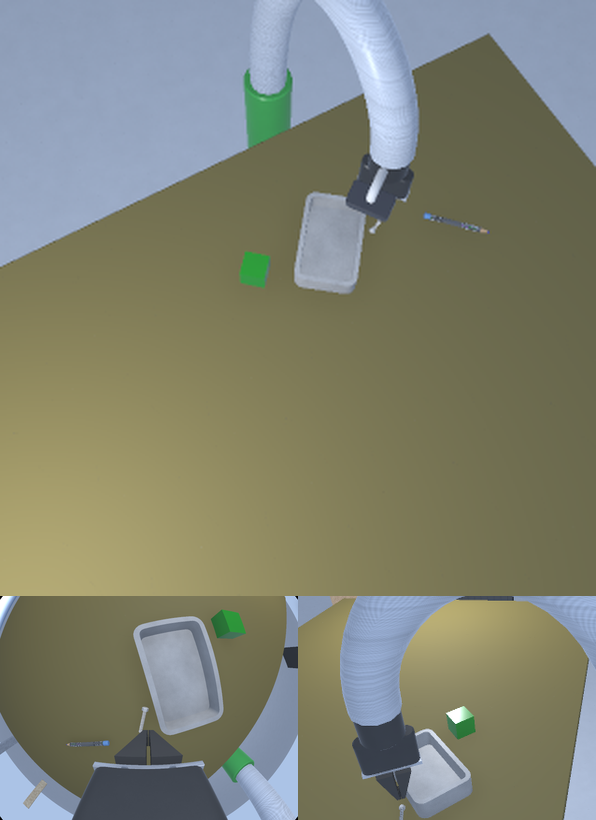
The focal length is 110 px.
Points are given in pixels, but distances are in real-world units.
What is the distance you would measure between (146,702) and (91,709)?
10.3 centimetres

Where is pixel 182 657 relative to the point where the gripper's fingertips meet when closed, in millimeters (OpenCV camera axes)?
(54, -115, 24)

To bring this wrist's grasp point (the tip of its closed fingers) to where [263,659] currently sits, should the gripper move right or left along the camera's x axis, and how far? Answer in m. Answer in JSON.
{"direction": "right", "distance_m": 0.277}

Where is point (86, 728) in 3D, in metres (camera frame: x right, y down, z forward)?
(-0.123, 0.040, 0.201)

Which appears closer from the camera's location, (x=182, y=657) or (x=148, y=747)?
(x=182, y=657)

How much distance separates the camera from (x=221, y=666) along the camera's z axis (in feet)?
0.559

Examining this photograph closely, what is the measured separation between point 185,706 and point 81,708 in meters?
0.189

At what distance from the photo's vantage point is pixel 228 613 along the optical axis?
0.108 meters

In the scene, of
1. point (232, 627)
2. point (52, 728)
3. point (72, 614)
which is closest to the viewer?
point (232, 627)

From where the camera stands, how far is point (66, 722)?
19.9 centimetres

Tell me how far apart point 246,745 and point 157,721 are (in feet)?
5.854

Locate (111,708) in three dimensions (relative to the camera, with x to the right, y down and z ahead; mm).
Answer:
(-64, 0, 191)

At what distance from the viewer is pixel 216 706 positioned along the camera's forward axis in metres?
0.161

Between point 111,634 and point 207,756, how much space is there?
1.013ft

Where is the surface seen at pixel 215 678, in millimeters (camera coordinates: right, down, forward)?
(95, -42, 142)

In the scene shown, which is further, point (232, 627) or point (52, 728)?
point (52, 728)

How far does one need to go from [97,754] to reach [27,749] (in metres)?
0.348

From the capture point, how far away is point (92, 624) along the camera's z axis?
5.97 inches

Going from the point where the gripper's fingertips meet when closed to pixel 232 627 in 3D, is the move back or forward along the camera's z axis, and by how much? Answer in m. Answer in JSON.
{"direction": "back", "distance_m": 0.027}

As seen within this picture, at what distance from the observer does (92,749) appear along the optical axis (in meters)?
0.213

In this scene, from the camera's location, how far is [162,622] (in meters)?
0.123

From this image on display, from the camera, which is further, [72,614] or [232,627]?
[72,614]

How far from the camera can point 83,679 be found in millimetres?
177

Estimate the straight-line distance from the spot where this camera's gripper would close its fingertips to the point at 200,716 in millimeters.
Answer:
93

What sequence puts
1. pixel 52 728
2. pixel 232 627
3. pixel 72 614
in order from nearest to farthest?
pixel 232 627, pixel 72 614, pixel 52 728

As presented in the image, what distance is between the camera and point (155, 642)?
6.33 inches

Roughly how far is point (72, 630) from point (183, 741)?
1.009 feet
